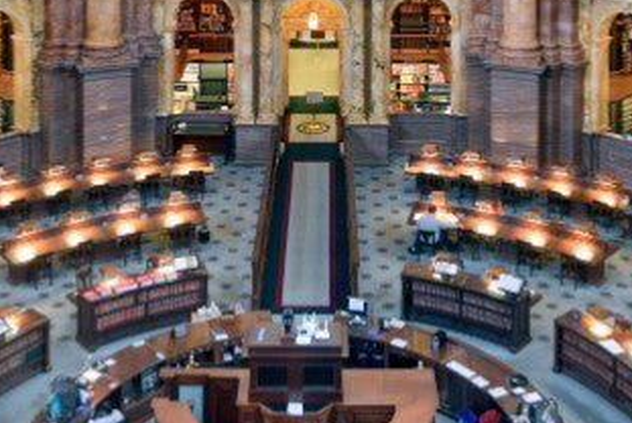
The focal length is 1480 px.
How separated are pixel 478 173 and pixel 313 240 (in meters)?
4.96

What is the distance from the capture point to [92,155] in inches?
1423

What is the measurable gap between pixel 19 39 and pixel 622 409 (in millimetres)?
18463

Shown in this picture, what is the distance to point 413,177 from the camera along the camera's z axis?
3626 cm

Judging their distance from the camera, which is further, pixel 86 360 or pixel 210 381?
pixel 86 360

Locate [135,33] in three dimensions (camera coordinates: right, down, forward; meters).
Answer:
(-4.48, -4.40, 36.43)

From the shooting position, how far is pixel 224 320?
24472mm

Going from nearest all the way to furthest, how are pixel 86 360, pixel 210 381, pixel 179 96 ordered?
1. pixel 210 381
2. pixel 86 360
3. pixel 179 96

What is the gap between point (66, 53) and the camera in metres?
35.7

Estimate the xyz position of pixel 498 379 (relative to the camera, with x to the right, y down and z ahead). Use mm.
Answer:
(2746, 2511, 22385)

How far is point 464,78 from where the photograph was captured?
37.2 metres

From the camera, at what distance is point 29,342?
81.2 ft

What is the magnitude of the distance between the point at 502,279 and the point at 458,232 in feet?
17.0

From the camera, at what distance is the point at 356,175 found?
36760mm

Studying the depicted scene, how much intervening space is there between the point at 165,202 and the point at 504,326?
1064 cm

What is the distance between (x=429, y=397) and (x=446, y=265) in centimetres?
738

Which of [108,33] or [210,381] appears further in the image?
[108,33]

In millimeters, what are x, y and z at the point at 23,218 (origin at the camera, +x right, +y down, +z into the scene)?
(-6543, 156, 33127)

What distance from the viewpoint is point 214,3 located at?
132ft

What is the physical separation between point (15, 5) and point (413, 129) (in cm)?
1056

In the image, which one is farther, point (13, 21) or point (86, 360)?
point (13, 21)

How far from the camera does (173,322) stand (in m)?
27.3

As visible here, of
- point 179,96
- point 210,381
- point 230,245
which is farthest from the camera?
point 179,96
